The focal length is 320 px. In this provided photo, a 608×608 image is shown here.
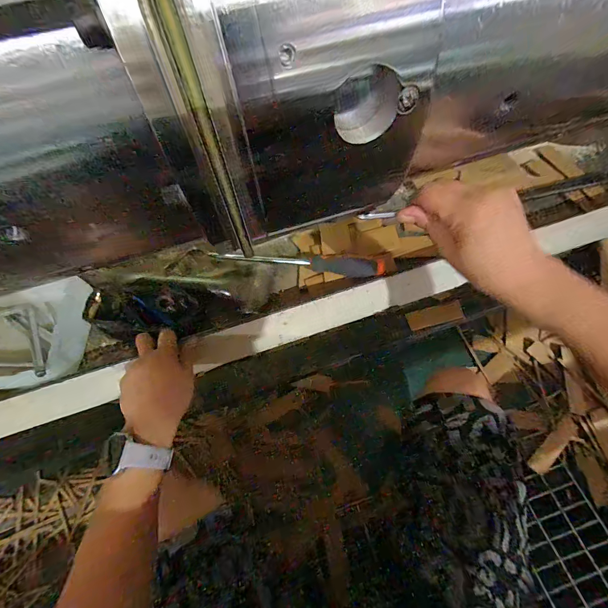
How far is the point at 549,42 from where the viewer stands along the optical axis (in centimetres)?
30.4

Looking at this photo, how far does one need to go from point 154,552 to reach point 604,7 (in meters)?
0.628

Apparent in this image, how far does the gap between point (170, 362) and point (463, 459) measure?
434 millimetres

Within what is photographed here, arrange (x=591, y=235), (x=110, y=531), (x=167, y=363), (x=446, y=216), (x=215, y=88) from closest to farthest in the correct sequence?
(x=215, y=88) < (x=446, y=216) < (x=110, y=531) < (x=167, y=363) < (x=591, y=235)

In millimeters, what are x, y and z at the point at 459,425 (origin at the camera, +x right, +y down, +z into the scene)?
(240, 185, 496)

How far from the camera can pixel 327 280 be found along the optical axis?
1.622 ft

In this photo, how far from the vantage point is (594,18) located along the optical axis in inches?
10.88

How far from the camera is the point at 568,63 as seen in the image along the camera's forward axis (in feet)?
0.998

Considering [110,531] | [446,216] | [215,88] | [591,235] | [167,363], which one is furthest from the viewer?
[591,235]

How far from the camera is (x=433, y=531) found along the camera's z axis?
0.437 m

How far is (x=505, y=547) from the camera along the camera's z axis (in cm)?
42.0

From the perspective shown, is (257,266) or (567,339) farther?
(257,266)

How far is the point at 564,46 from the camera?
0.981 ft

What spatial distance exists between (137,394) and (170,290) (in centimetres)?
16.5

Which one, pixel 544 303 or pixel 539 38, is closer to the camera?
pixel 544 303

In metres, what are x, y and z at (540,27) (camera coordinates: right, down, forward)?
(0.225, -0.263, 0.301)

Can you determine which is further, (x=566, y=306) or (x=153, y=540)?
(x=153, y=540)

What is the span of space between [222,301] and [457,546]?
17.92 inches

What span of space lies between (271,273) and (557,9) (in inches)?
16.17

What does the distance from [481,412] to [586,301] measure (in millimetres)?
304

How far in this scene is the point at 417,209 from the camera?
26.4 centimetres

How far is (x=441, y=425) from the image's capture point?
0.503 meters

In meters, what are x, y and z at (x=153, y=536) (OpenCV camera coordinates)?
(-0.144, 0.221, 0.310)
